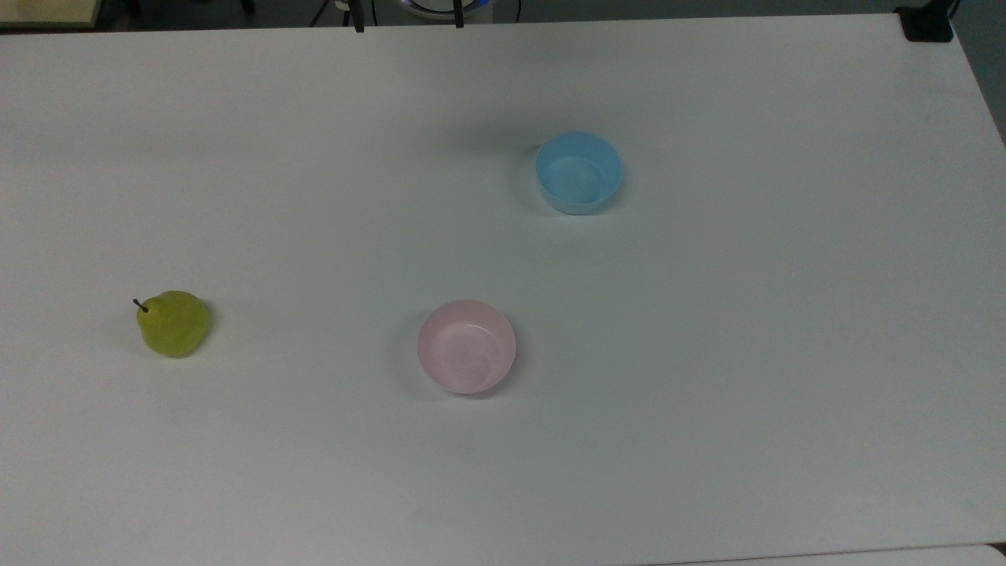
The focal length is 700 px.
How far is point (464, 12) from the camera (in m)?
0.639
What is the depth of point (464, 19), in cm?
64.5
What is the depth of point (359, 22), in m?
0.640
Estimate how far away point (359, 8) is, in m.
0.639
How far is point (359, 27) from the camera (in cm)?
64.4
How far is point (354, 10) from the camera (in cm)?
62.6
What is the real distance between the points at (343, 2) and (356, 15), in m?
0.015
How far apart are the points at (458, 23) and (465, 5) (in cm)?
1.9
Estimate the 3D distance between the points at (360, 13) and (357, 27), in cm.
1.2
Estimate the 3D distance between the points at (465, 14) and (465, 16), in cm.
0.2
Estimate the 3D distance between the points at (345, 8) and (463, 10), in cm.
10.6
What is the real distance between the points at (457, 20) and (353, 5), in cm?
9.3
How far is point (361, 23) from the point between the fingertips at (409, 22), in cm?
4.3
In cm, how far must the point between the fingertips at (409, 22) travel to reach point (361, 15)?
4.4
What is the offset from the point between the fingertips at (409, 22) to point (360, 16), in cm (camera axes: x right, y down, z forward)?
-4.3, -0.1, -1.2
